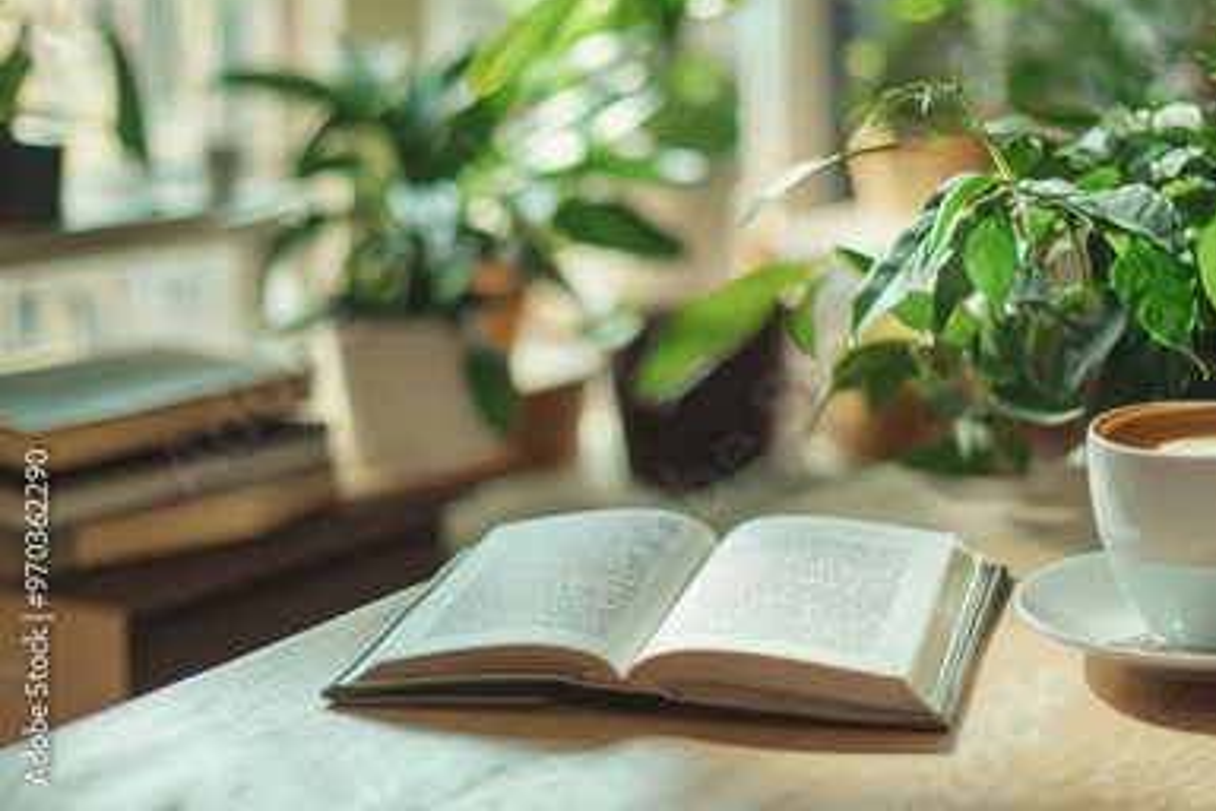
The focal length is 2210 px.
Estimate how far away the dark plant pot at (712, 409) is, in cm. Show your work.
Edges: (669, 313), (669, 492)
Physical span ~ 21.3 cm
Apparent span = 492 - 313 = 179 px
Depth = focal length * physical span / apparent span = 2210 * 21.3 / 179 = 263.0 cm
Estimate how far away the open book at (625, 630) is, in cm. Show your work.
Edges: (406, 609), (984, 634)
Physical span ~ 28.1 cm
Apparent span = sqrt((984 - 406)**2 + (634 - 609)**2) = 579 px
Depth = focal length * physical span / apparent span = 2210 * 28.1 / 579 = 107.3 cm
